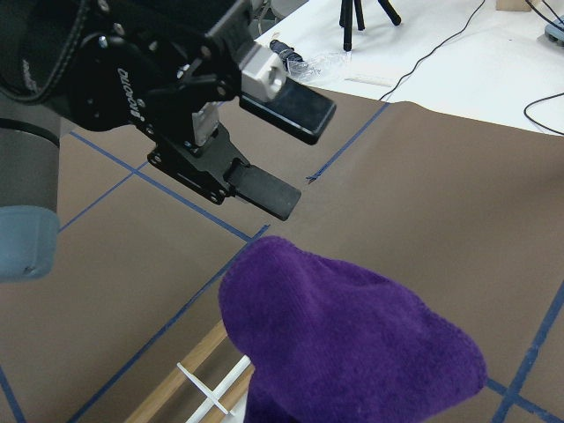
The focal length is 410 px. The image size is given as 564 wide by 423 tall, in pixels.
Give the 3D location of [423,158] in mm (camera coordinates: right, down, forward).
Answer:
(233, -86, 676)

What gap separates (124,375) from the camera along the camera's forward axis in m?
0.562

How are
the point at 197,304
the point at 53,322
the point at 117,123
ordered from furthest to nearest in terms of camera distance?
the point at 53,322 > the point at 197,304 > the point at 117,123

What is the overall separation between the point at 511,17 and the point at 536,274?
899 mm

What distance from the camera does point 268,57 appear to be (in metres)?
0.208

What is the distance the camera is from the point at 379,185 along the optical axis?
0.663 meters

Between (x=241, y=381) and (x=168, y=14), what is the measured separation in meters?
0.320

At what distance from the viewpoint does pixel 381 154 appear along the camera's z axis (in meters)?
0.712

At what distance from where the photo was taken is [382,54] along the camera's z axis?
115.2 centimetres

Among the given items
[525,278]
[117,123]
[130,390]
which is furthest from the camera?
[130,390]

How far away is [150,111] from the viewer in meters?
0.253

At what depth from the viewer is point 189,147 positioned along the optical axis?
0.894 ft

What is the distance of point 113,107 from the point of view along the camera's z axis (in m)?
0.260

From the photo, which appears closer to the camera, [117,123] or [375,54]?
[117,123]

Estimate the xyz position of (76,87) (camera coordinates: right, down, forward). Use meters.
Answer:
(-0.125, -0.074, 0.247)

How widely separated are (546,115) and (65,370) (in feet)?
3.168

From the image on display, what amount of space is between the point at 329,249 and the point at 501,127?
1.171 feet

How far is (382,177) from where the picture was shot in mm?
674

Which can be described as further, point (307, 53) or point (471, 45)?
point (307, 53)

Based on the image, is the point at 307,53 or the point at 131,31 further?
the point at 307,53

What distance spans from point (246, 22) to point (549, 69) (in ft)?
3.116

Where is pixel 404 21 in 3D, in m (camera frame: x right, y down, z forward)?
(0.369, -0.576, 1.243)

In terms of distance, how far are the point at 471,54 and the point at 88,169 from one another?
99.2 centimetres
